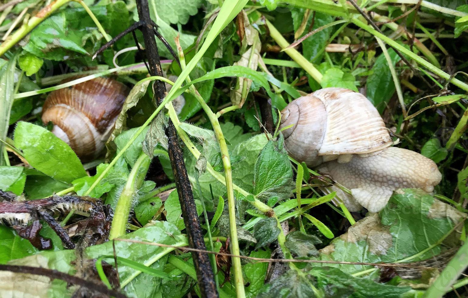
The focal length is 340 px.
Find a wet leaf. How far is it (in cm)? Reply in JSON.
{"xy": [396, 232], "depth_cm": 12.3}
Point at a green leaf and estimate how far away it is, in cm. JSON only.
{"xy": [251, 76], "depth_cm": 12.9}
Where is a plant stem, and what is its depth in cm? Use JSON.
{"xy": [129, 196], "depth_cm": 12.5}
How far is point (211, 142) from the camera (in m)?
0.119
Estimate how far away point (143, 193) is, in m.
0.140
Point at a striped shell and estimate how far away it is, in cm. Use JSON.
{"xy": [332, 126], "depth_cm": 15.6}
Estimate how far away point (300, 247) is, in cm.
10.7
